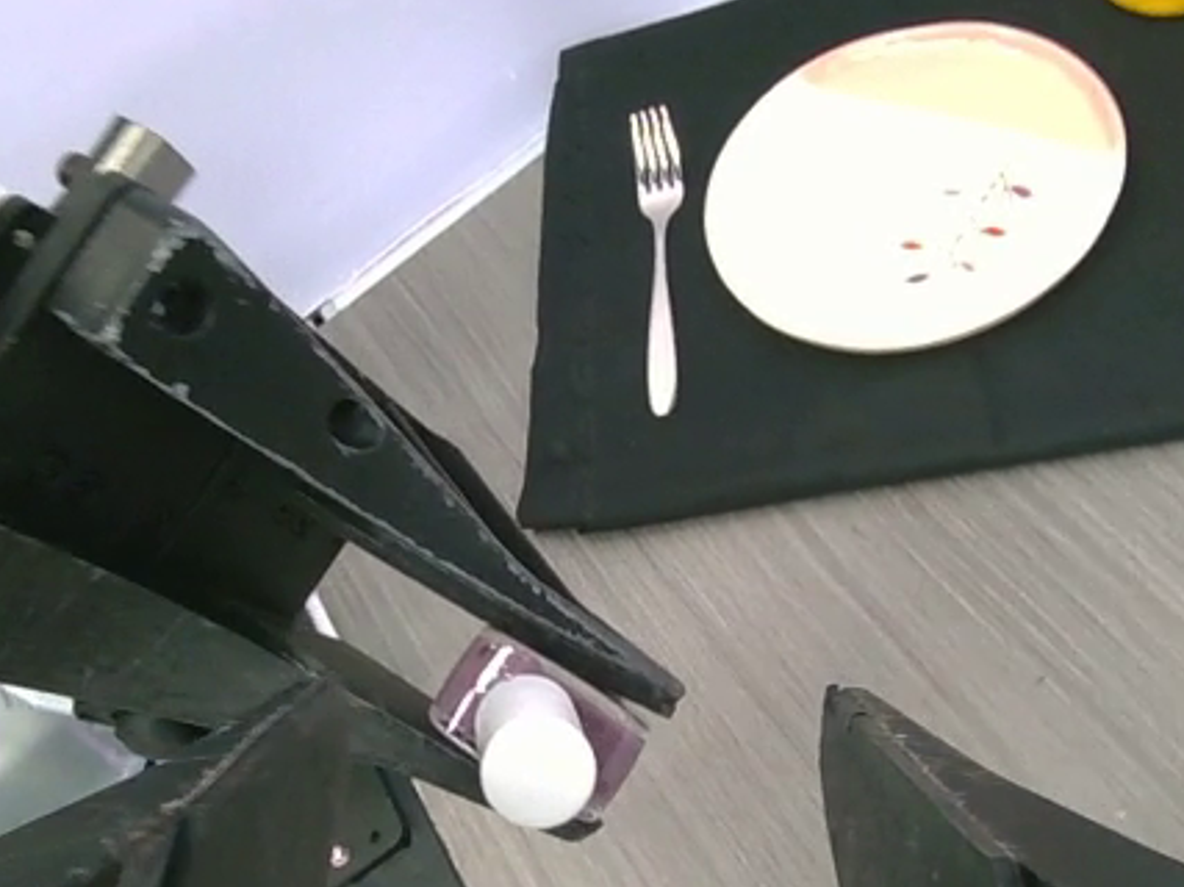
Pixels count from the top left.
What camera-frame translation would place the fork seen at (653,126) exactly where the plate seen at (930,173) is (left/right, up/down, forward/back)? -> 13.9 centimetres to the right / 5.6 centimetres down / 7.6 centimetres back.
From what you can see, is the plate seen at (930,173) too wide to fit between fingers opened to 45 centimetres? -> No.
